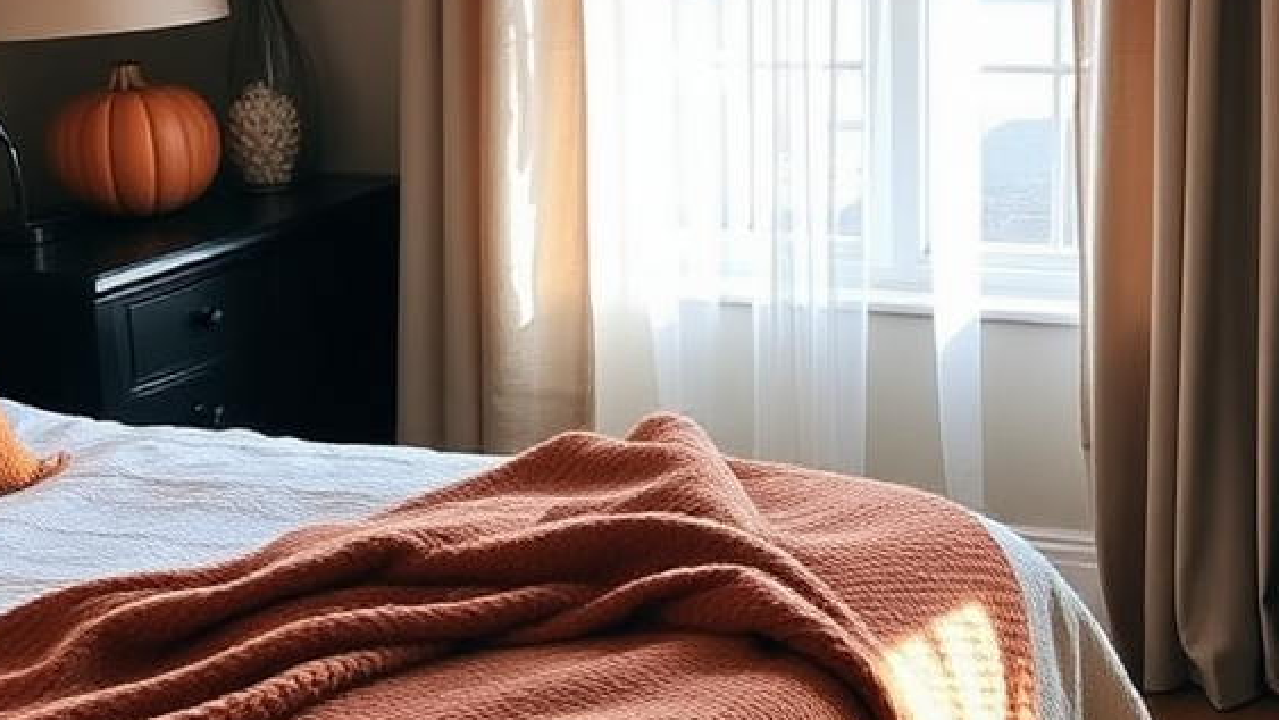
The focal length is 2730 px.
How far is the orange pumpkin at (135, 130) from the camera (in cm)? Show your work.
Opposite edges: (47, 145), (223, 145)
True span ≈ 29.4 cm
Span in the image = 223 − 47 = 176 px
Distance from the camera = focal length × true span / span in the image = 2730 × 29.4 / 176 = 456.0 cm
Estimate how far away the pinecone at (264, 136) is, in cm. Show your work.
Opposite edges: (260, 81), (260, 191)
True span ≈ 19.6 cm
Span in the image = 191 − 81 = 110 px
Distance from the camera = focal length × true span / span in the image = 2730 × 19.6 / 110 = 486.4 cm
